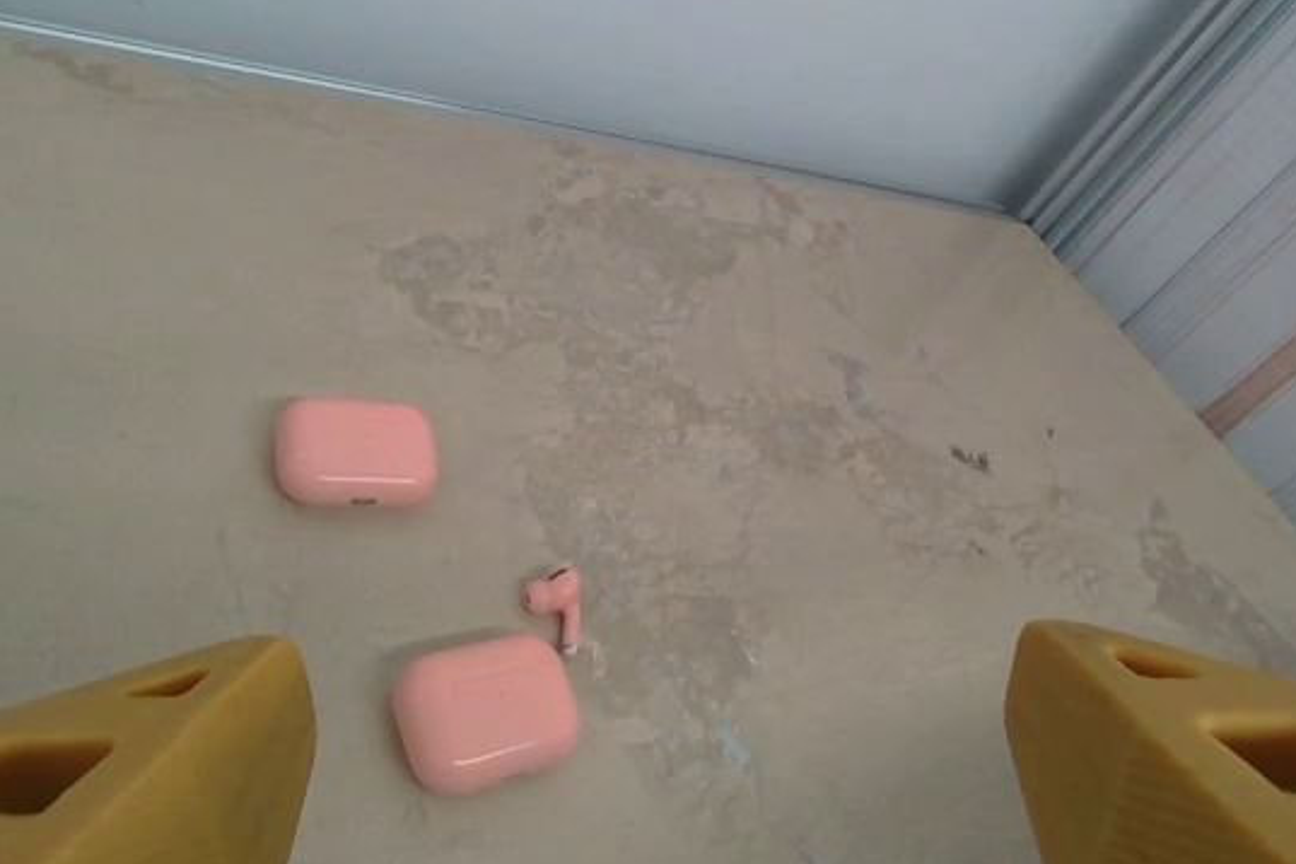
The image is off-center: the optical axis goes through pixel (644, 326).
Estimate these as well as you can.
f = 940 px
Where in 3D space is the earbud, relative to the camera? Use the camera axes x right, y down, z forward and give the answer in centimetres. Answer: (-3.4, 10.0, 35.5)
